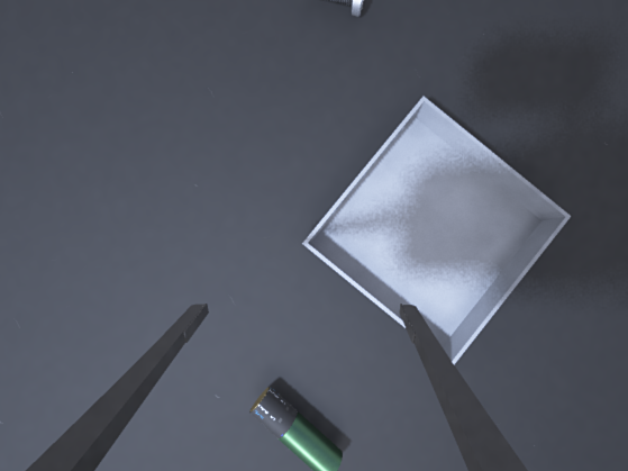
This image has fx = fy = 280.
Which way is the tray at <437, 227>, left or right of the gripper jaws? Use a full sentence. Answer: In this image, the tray sits on the gripper's right.
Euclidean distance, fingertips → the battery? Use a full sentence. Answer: The battery is located 12.4 cm from the end effector's fingertips.
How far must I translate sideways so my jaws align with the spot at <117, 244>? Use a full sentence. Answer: Compared with the fingertips, the spot at <117, 244> sits off to the side by 14.8 cm to the left.
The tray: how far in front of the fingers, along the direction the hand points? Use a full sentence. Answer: For the fingertips to be even with the tray, the arm must advance 10.4 cm.
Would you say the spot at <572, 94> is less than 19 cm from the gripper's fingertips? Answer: no
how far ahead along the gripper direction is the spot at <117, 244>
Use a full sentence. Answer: The approach depth from the fingertips to the spot at <117, 244> is about 9.7 cm.
